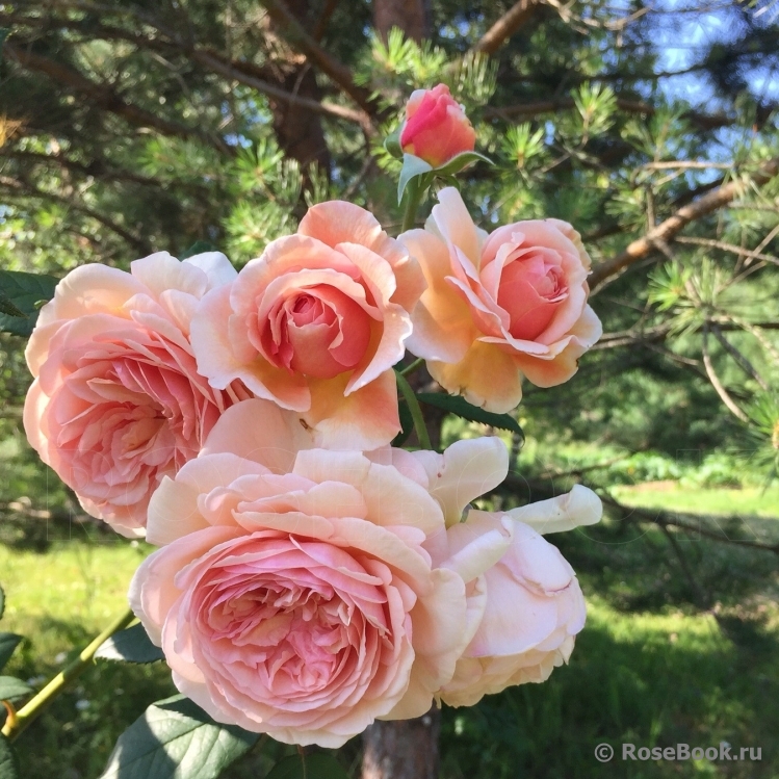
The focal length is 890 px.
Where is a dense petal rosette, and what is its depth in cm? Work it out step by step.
Pixel: (299, 585)
Opposite edges: (177, 475), (430, 703)
Span in the image = √((430 - 177)² + (703 - 475)²) = 341 px
Actual span ≈ 9.8 cm
Depth = focal length · actual span / span in the image = 890 · 9.8 / 341 = 25.6 cm
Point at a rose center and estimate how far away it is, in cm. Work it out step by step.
Pixel: (316, 332)
Opposite edges: (261, 336), (370, 329)
Span in the image = √((370 - 261)² + (336 - 329)²) = 109 px
Actual span ≈ 3.3 cm
Depth = focal length · actual span / span in the image = 890 · 3.3 / 109 = 26.9 cm
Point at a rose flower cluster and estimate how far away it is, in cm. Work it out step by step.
Pixel: (315, 461)
Opposite edges: (305, 216), (362, 726)
Span in the image = √((362 - 305)² + (726 - 216)²) = 513 px
Actual span ≈ 15.4 cm
Depth = focal length · actual span / span in the image = 890 · 15.4 / 513 = 26.7 cm
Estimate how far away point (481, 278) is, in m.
0.302
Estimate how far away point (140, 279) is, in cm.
28.9
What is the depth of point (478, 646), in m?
0.263
